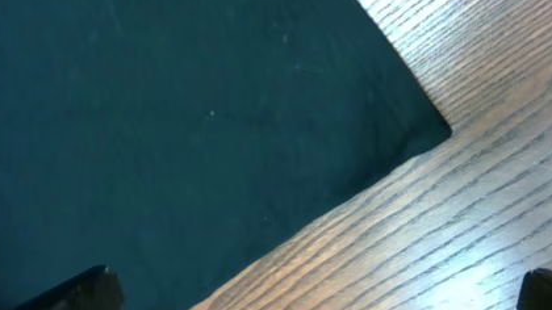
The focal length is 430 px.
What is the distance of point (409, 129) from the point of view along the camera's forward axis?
0.733 feet

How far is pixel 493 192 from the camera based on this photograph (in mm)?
218

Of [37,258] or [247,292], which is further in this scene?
[37,258]

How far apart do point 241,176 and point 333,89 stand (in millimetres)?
81

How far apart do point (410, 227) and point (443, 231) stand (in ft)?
0.060

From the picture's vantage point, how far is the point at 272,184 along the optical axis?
0.860 ft

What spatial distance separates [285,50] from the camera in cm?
23.6

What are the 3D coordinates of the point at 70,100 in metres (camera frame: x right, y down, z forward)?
(-0.137, -0.037, 0.299)

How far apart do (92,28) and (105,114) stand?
5.6cm

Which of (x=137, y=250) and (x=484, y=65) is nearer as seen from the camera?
(x=484, y=65)

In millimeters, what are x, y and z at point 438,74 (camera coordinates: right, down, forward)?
(84, -42, 211)

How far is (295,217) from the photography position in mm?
262

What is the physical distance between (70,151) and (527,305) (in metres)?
0.299

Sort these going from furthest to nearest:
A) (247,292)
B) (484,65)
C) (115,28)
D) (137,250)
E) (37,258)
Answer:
(37,258) > (137,250) > (247,292) > (115,28) > (484,65)

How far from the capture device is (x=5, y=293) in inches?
14.85

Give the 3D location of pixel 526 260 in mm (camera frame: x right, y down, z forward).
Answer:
(137, 58, 222)

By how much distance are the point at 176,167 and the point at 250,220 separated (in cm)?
5.9

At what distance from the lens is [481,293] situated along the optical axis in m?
0.236

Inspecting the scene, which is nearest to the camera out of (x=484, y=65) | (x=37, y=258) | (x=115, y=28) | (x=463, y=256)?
(x=484, y=65)

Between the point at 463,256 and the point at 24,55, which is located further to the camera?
the point at 24,55

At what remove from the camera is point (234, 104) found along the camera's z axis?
257mm

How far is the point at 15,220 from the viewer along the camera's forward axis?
34.9cm

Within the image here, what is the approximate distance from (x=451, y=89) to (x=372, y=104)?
4.2 cm
